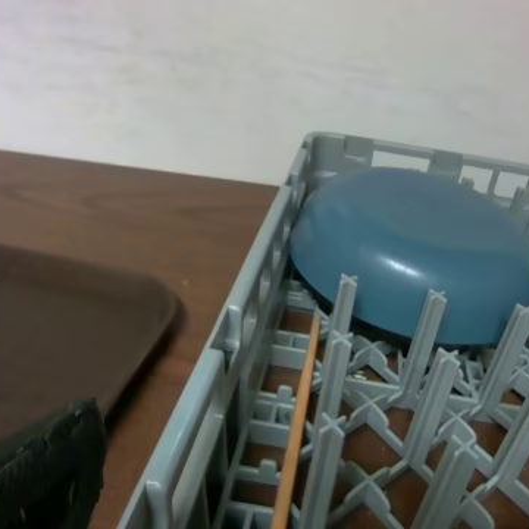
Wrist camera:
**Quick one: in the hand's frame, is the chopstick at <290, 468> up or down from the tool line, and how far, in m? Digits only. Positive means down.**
+0.131

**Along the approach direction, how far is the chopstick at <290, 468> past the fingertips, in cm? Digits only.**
11.1

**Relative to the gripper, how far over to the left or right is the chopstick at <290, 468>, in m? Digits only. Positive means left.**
+0.021

